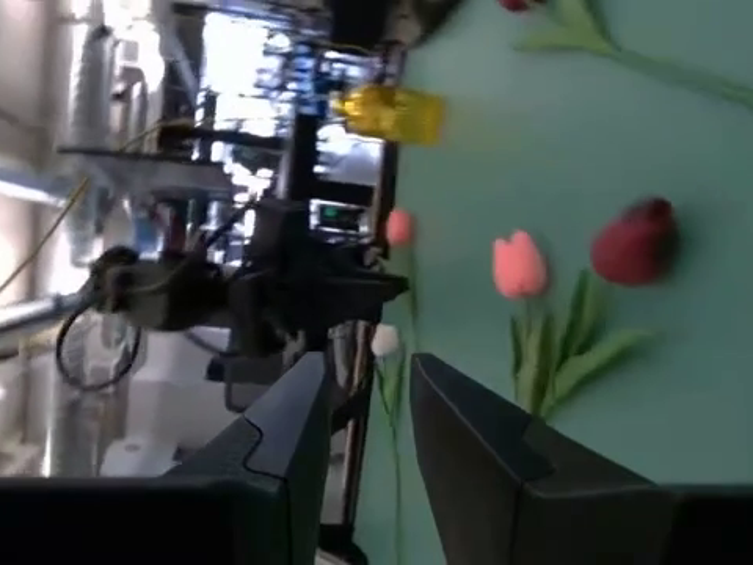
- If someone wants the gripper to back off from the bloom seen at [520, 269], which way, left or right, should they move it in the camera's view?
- left
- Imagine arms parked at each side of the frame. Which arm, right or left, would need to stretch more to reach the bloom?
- left
